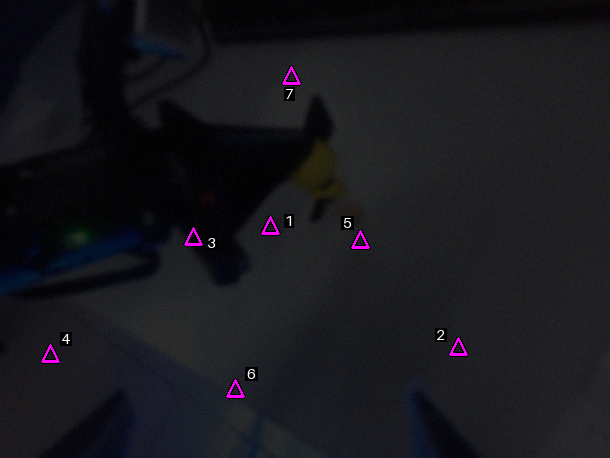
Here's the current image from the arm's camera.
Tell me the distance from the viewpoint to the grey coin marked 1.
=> Approximately 34.1 cm.
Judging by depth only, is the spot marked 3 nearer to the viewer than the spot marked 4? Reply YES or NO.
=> YES.
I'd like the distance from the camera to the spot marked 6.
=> Approximately 29.2 cm.
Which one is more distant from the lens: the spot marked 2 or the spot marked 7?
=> The spot marked 7.
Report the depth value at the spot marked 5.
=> Approximately 31.2 cm.
